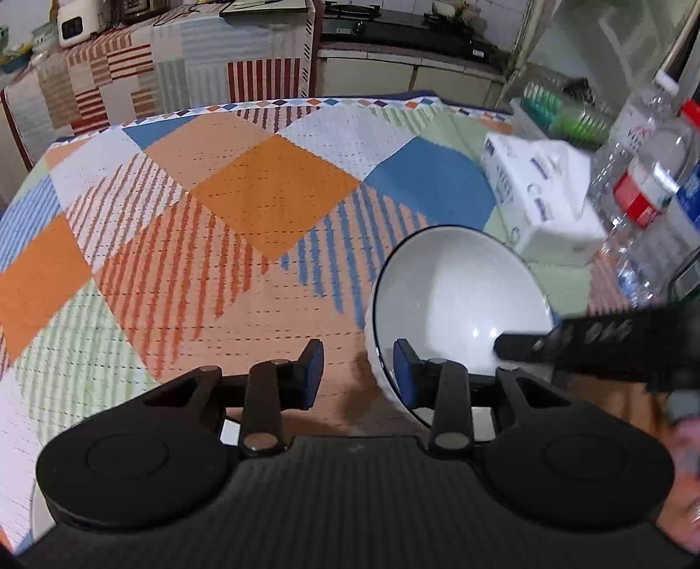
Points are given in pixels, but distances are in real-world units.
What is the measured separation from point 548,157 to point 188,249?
1.108 feet

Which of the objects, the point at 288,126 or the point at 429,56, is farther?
the point at 429,56

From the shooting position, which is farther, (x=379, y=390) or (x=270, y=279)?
(x=270, y=279)

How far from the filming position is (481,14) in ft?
3.438

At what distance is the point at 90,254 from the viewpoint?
22.2cm

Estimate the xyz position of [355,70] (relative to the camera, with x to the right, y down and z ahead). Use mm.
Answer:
(-2, -681, 983)

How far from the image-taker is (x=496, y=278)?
0.614 feet

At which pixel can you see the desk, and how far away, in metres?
(219, 219), 0.259 metres

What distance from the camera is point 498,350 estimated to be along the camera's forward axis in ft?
0.589

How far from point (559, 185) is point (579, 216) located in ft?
0.114

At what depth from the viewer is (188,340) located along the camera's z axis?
19.7 centimetres

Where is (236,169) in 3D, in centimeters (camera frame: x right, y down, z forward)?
(-11.7, -9.8, 29.7)

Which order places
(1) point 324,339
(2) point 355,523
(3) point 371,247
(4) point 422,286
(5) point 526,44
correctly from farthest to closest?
1. (5) point 526,44
2. (3) point 371,247
3. (1) point 324,339
4. (4) point 422,286
5. (2) point 355,523

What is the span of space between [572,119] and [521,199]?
16.2cm

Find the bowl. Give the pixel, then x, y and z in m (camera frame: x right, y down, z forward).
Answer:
(455, 303), at (0.060, 0.021, 0.192)

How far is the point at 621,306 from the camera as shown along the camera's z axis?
25.4 cm

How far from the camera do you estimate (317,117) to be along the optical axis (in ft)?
1.197

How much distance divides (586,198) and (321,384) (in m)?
0.285

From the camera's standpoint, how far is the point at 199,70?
2.800 feet
